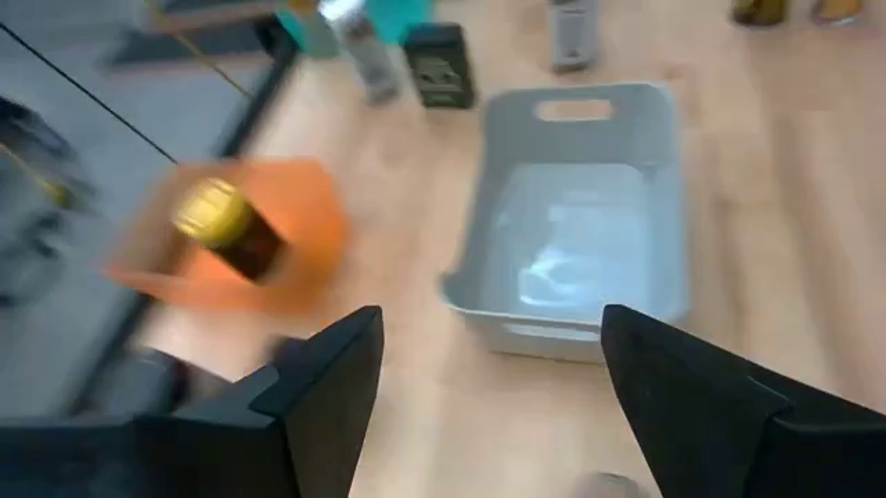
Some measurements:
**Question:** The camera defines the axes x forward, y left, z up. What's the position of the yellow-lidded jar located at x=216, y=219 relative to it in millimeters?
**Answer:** [309, 159, 24]

